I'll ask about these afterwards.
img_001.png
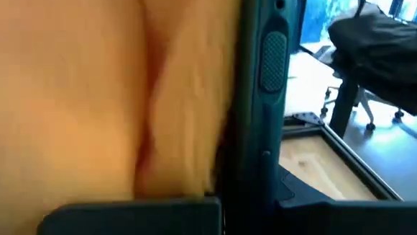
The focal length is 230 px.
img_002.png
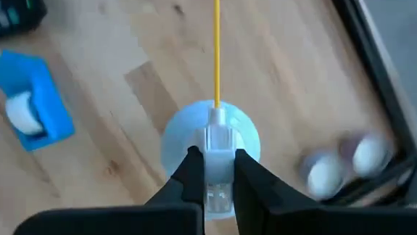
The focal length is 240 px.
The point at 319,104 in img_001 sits 86.9 inches from the camera.
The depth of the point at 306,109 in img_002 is 14.4 inches.
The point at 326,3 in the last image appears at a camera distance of 13.9 inches.
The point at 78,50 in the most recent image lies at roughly 12.8 inches from the camera.
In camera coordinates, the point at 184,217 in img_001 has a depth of 1.4 inches.
